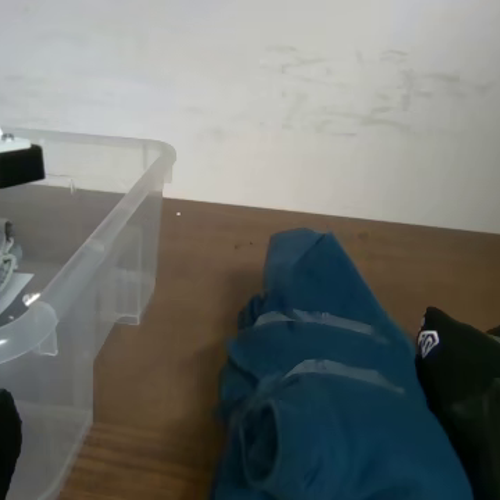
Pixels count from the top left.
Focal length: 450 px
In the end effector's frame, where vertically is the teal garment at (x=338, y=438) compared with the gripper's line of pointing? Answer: 8.8 cm down
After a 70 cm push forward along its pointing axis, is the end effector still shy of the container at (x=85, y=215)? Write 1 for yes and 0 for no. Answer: 0
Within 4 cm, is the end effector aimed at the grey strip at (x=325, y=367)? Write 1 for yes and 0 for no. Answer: 0
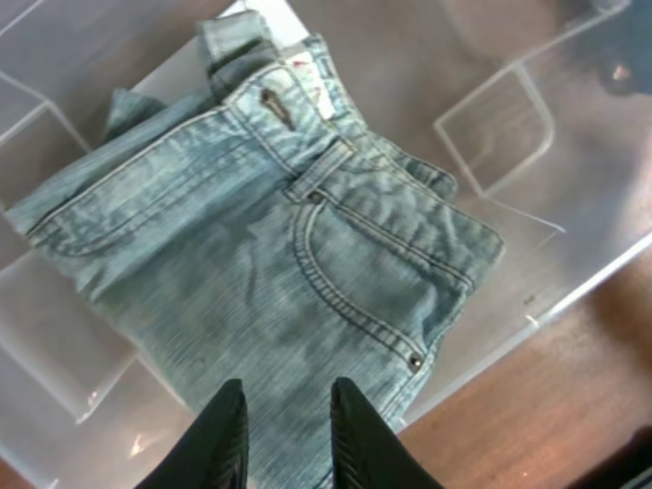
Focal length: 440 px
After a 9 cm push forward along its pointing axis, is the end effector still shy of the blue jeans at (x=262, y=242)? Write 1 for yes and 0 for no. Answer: 1
